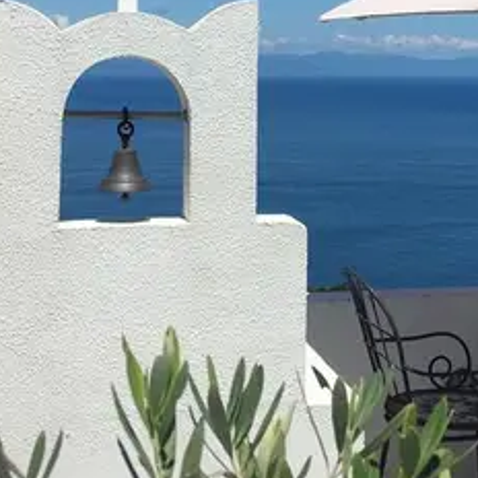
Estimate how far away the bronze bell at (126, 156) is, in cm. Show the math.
Edge pixels: (133, 113), (112, 193)
True span ≈ 24.1 cm
Span in pixels = sqrt((133 - 112)^2 + (193 - 113)^2) = 83 px
Focal length ≈ 1020 px
Depth = focal length * true span / span in pixels = 1020 * 24.1 / 83 = 296.2 cm
